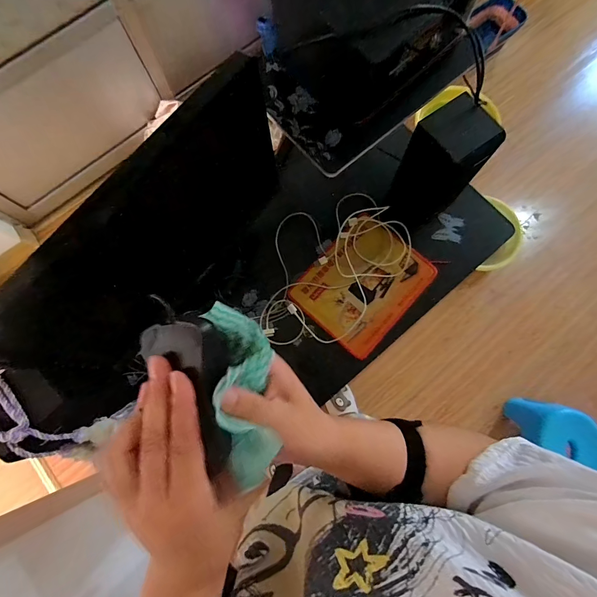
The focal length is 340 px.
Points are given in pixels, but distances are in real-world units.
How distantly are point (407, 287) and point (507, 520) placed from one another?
0.529m

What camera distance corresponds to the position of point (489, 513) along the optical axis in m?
0.255

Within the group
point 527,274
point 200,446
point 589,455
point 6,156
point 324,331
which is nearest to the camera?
point 200,446

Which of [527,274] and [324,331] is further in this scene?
[527,274]

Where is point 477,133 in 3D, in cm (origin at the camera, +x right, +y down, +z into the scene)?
(29.9, -27.5, 56.8)

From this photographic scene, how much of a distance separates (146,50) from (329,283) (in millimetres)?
1290

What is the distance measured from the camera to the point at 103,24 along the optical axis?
1.198m

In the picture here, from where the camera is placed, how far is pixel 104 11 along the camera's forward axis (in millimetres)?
1168

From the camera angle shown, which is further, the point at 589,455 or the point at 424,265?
the point at 589,455

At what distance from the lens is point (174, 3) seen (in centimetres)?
129.2

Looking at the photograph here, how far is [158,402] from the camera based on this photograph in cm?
22.8

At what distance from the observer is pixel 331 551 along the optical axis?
0.837 feet

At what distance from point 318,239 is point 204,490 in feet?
1.958

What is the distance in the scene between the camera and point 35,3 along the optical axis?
1.059 m

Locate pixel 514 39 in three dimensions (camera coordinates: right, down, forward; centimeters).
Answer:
(119.9, -143.8, 189.0)

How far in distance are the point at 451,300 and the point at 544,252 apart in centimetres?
46.4

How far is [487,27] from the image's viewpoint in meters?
1.779

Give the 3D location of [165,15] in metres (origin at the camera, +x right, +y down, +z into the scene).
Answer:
(-0.507, -1.079, 1.296)

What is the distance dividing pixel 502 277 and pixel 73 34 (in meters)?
1.947

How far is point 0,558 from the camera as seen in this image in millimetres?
811

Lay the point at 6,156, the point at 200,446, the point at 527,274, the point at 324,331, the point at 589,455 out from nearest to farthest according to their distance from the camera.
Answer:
the point at 200,446, the point at 324,331, the point at 589,455, the point at 6,156, the point at 527,274

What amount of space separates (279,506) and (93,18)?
1.585m
